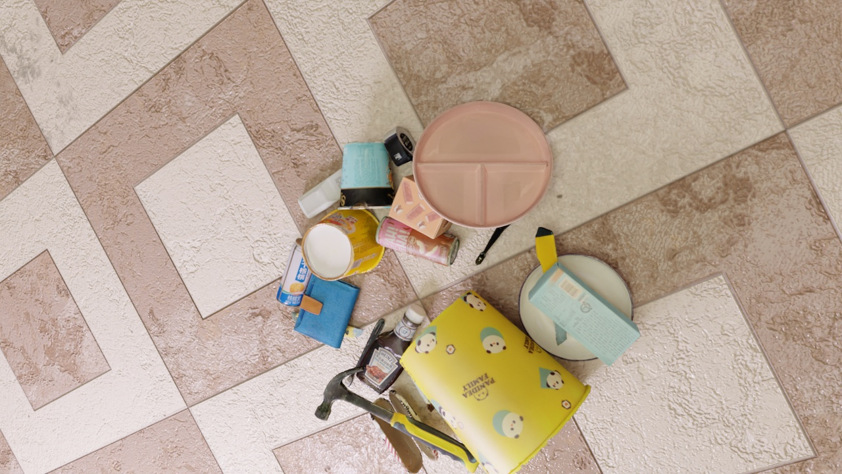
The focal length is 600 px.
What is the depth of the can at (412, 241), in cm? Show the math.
Edge pixels: (377, 230), (457, 253)
Actual span ≈ 15.4 cm
Apparent span = √((457 − 377)² + (253 − 230)²) = 83 px
Distance from the camera = focal length × actual span / apparent span = 600 × 15.4 / 83 = 111.3 cm
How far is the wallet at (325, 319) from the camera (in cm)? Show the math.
Edge pixels: (342, 280), (320, 342)
Actual span ≈ 13.1 cm
Apparent span = √((342 − 320)² + (342 − 280)²) = 66 px
Distance from the camera = focal length × actual span / apparent span = 600 × 13.1 / 66 = 119.1 cm
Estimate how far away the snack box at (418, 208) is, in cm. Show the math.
Edge pixels: (401, 179), (443, 233)
Actual span ≈ 12.1 cm
Apparent span = √((443 − 401)² + (233 − 179)²) = 68 px
Distance from the camera = focal length × actual span / apparent span = 600 × 12.1 / 68 = 106.8 cm
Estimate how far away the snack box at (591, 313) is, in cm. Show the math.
Edge pixels: (537, 279), (627, 349)
Actual span ≈ 18.5 cm
Apparent span = √((627 − 537)² + (349 − 279)²) = 114 px
Distance from the camera = focal length × actual span / apparent span = 600 × 18.5 / 114 = 97.4 cm
